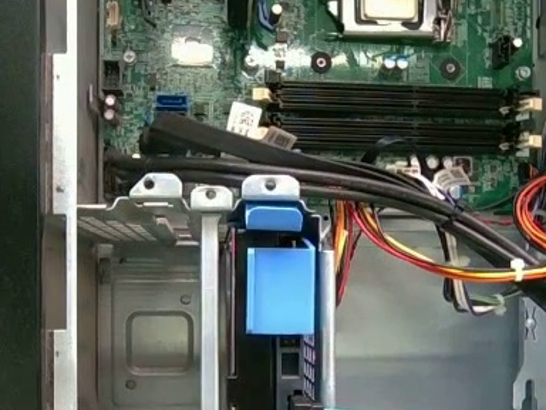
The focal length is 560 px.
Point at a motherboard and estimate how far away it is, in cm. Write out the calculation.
Pixel: (361, 44)
Opposite edges: (101, 74), (531, 74)
Size in the image = 531 - 101 = 430 px
Real size ≈ 24.2 cm
Distance = focal length · real size / size in the image = 560 · 24.2 / 430 = 31.5 cm
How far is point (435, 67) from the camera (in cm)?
31.9
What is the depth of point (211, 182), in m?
0.245
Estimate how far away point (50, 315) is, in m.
0.154
